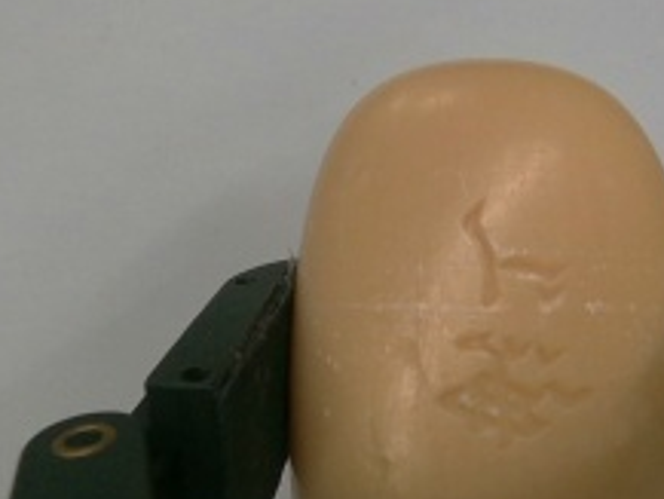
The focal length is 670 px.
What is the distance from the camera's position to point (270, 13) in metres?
0.220

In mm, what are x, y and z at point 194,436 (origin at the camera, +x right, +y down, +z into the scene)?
(-14, 19, 70)

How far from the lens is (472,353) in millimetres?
76

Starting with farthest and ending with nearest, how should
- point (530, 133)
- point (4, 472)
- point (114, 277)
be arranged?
point (114, 277) → point (4, 472) → point (530, 133)

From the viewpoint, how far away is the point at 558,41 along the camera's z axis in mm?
206

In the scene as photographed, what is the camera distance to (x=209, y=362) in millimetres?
74

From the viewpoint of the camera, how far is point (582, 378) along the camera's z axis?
0.242ft

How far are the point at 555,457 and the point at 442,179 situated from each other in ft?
0.121

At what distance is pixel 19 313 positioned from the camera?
179 millimetres

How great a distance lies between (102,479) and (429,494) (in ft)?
0.110

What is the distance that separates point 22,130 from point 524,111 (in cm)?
16.5

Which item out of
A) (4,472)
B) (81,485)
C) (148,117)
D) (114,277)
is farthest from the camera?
(148,117)

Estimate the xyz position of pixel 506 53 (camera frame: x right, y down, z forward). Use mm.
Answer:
(55, -62, 205)

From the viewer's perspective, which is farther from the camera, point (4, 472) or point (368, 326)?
point (4, 472)

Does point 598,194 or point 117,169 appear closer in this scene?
point 598,194

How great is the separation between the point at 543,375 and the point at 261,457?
0.035 meters

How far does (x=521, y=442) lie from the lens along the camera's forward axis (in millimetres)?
72

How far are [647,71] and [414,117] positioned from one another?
5.61 inches

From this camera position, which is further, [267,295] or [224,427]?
[267,295]

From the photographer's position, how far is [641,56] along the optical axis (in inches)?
7.89

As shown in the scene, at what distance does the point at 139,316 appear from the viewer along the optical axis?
0.175 meters

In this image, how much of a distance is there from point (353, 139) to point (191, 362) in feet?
0.128

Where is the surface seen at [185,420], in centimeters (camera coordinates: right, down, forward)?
(-1.5, 1.8, 7.0)
